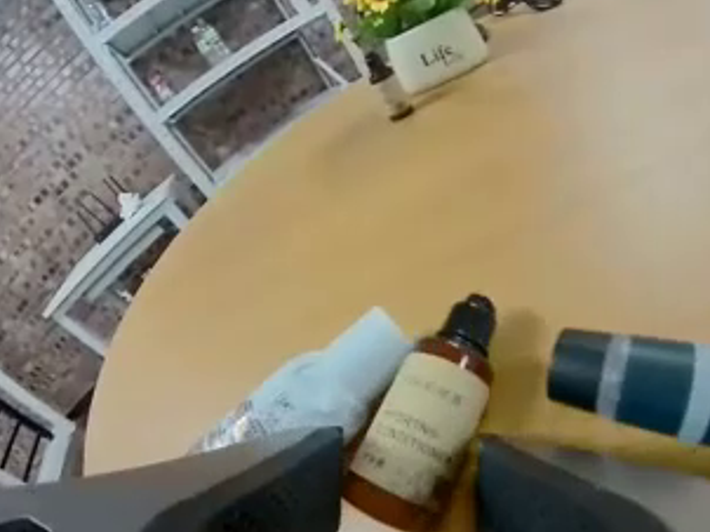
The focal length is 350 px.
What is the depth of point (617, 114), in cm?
20.8
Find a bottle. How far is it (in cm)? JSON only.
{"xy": [405, 467], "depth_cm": 9.5}
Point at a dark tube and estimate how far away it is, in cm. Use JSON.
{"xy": [687, 391], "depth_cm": 6.9}
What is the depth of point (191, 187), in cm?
198.7
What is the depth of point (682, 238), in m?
0.125
